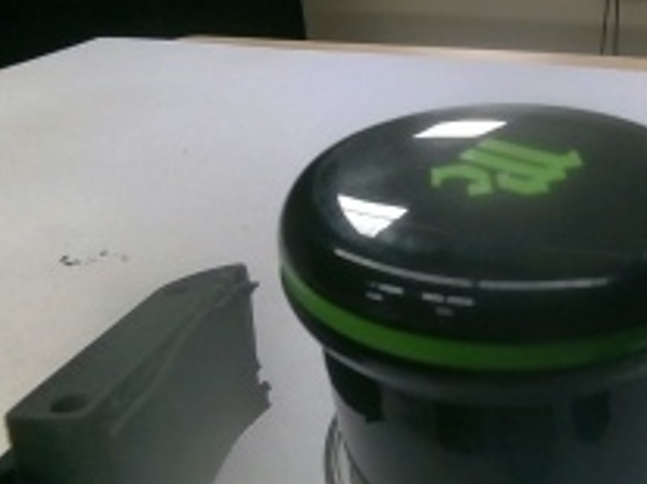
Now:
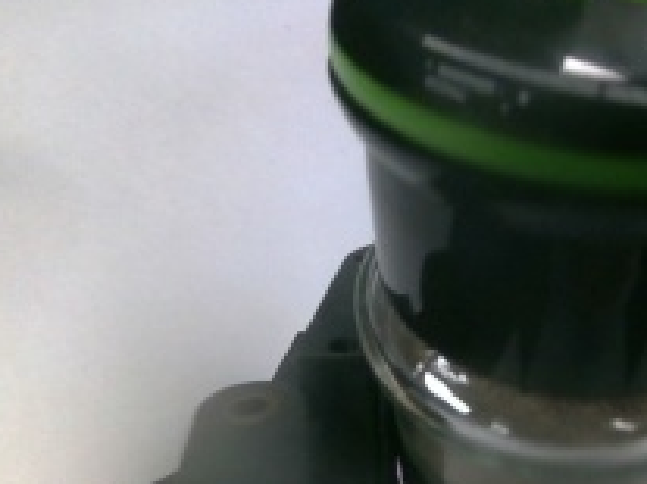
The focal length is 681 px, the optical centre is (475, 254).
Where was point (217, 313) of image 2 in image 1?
[90, 179]
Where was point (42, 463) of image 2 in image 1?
[26, 225]
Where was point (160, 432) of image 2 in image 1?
[79, 207]
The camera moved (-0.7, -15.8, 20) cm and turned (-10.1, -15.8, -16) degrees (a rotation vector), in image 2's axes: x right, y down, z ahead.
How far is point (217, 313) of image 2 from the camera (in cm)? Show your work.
Same point in image 1: (90, 179)
Lens distortion: small
Without the rotation = (90, 179) rotated by (10.1, 15.8, 16) degrees = (344, -5)
Shift in y = -5 − 313 = -318 px
Pixels from centre = -5 − 254 = -259 px
Depth = (focal length × move down − pixels from centre × move ahead) / shift = (681 × (-15.8) − (-259) × 20) / (-318) = (-10759.8 − (-5180)) / (-318) = -5579.8 / (-318) = 17.5 cm
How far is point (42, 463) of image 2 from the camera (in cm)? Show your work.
Same point in image 1: (26, 225)
Lens distortion: small
Without the rotation = (26, 225) rotated by (10.1, 15.8, 16) degrees = (285, 26)
Shift in y = 26 − 463 = -437 px
Pixels from centre = 26 − 254 = -228 px
Depth = (focal length × move down − pixels from centre × move ahead) / shift = (681 × (-15.8) − (-228) × 20) / (-437) = (-10759.8 − (-4560)) / (-437) = -6199.8 / (-437) = 14.2 cm
